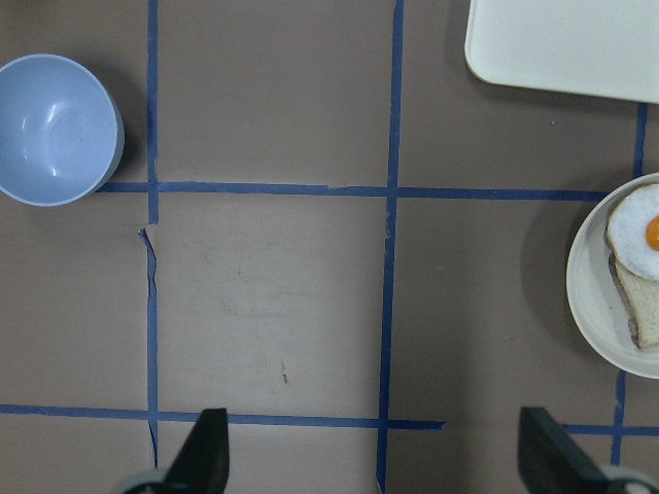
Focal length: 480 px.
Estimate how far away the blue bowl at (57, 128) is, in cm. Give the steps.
Actual span: about 12.9 cm
Edges: (62, 57), (62, 204)
Apparent span = 204 - 57 = 147 px
Distance = focal length * actual span / apparent span = 480 * 12.9 / 147 = 42.1 cm
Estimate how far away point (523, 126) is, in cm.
46.7
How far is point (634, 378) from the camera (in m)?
0.484
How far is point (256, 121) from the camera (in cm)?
47.1
